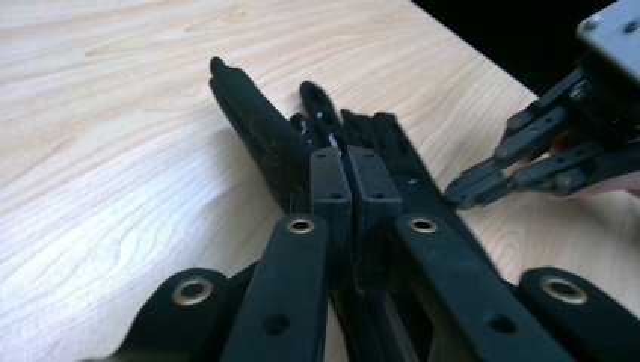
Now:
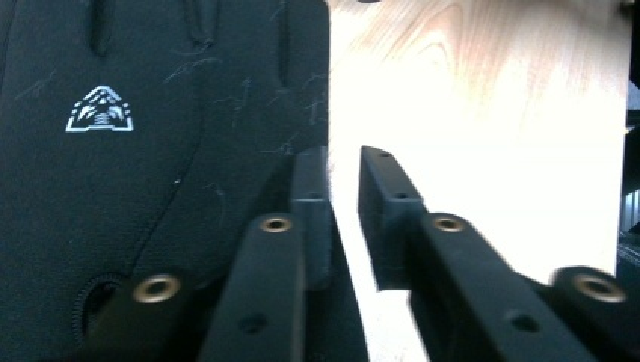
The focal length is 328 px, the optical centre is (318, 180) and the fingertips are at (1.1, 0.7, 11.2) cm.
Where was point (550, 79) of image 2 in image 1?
[595, 274]
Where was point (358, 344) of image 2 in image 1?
out of view
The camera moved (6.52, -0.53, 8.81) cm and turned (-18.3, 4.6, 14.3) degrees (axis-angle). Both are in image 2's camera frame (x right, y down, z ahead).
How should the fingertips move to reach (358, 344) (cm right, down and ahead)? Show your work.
Same point in image 1: out of view, so can't triangulate
Depth ≈ 8.7 cm
Right of the camera = (x - centre x) * depth / focal length = (358 - 318) * 8.7 / 328 = 1.1 cm
Down from the camera = (y - centre y) * depth / focal length = (344 - 180) * 8.7 / 328 = 4.3 cm
Offset = (right, down, depth) - fingertips = (1.1, 4.3, 8.7) - (1.1, 0.7, 11.2) = (0.0, 3.6, -2.5) cm
Would the fingertips close on that exact spot? no
